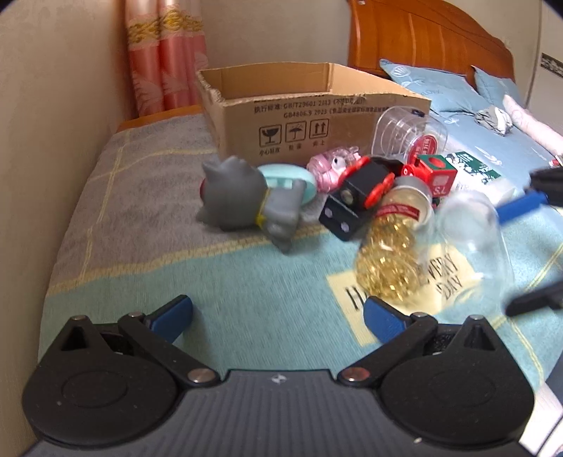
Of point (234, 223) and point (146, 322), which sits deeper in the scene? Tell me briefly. I'd go with point (234, 223).
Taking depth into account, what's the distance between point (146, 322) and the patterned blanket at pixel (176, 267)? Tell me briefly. Estimated: 7.5 cm.
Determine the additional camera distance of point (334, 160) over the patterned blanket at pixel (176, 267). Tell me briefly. by 4.9 cm
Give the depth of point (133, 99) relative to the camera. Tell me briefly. Close to 50.2 cm.
